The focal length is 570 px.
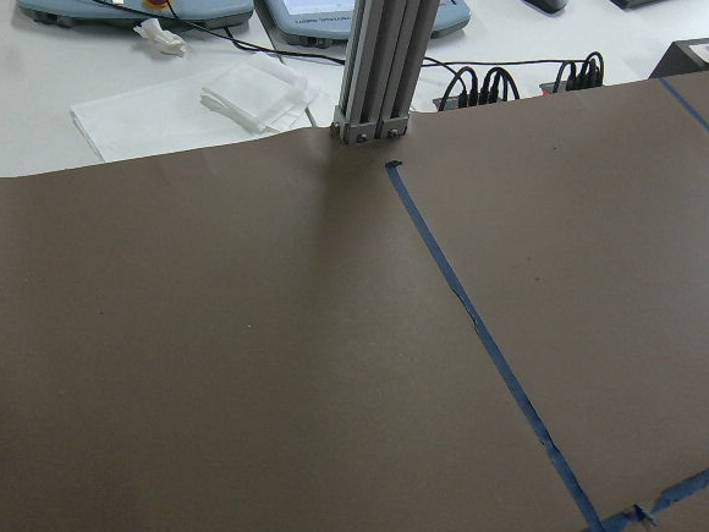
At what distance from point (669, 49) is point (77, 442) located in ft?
2.967

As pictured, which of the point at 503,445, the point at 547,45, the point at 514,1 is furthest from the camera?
the point at 514,1

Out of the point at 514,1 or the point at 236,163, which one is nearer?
the point at 236,163

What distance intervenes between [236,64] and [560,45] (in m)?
0.513

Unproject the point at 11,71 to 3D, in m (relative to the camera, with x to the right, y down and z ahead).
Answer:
(-0.410, -0.233, 0.681)

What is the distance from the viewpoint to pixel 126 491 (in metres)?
0.345

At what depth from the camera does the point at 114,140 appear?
0.642 metres

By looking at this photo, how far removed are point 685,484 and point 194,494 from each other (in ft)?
1.107

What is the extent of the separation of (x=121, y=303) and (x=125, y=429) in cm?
9.5

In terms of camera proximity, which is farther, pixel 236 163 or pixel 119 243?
pixel 236 163

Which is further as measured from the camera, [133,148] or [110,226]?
[133,148]

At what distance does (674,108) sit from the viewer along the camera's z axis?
26.42 inches

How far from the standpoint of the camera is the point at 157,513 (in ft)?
1.118

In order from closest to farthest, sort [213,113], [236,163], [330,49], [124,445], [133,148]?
[124,445] < [236,163] < [133,148] < [213,113] < [330,49]

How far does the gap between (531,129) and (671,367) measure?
0.281m

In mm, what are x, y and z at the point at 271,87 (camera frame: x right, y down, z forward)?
(-104, -224, 716)

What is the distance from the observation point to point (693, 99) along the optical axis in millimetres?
687

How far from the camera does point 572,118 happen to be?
24.75 inches

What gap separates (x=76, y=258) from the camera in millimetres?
432

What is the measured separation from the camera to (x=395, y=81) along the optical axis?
50.1cm

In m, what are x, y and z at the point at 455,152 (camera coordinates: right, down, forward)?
(0.100, -0.113, 0.565)

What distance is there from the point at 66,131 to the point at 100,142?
41 mm

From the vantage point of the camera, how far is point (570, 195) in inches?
21.89
